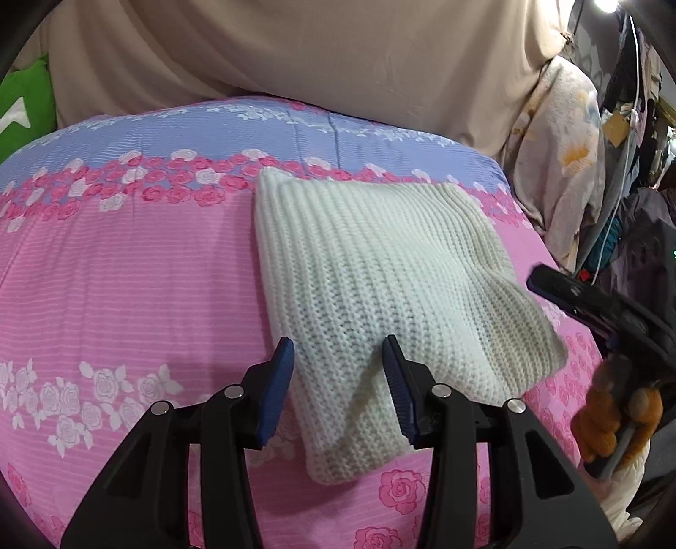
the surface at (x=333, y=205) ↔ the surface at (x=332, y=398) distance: 125 mm
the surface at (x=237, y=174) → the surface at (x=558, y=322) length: 542 mm
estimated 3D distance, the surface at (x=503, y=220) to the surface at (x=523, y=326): 419 mm
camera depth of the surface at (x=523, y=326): 141 mm
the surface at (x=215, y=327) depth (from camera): 172 mm
